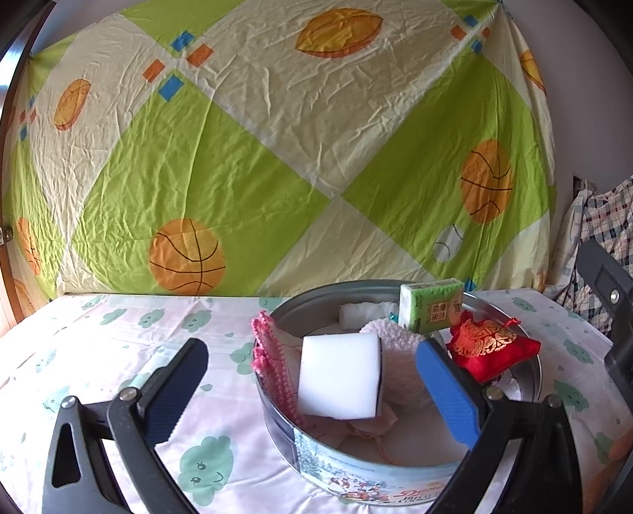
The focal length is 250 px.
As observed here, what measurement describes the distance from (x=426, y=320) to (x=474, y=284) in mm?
299

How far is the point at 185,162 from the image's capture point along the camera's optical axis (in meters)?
0.329

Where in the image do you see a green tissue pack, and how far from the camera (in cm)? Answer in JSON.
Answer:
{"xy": [430, 305], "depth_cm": 22.1}

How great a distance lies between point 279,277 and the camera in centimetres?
42.4

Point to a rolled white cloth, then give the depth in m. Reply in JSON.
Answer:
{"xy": [366, 310], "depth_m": 0.318}

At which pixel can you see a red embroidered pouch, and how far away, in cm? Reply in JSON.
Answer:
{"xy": [493, 350], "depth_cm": 15.8}

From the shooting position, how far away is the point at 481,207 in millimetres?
387

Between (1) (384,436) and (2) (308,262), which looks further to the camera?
(2) (308,262)

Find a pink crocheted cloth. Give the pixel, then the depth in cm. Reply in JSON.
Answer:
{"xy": [269, 366], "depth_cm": 16.3}

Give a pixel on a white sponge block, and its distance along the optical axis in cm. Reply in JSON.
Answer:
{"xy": [338, 379], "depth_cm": 14.1}

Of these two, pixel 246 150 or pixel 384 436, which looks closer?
pixel 384 436

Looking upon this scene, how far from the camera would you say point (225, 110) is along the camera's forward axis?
1.022ft

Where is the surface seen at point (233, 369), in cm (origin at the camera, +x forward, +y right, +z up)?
(25.0, -9.3, -12.6)

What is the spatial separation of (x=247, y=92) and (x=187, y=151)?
0.417 feet

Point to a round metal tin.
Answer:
(371, 482)

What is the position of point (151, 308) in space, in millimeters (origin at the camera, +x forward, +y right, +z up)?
(383, -305, -92)

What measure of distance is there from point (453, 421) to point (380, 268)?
37.3cm

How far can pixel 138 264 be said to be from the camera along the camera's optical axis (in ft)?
1.232

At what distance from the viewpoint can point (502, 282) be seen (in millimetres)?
432

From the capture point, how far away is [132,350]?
0.844 feet

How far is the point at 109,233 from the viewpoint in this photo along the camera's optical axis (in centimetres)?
35.0

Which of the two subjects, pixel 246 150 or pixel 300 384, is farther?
pixel 246 150

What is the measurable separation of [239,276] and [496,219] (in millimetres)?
496
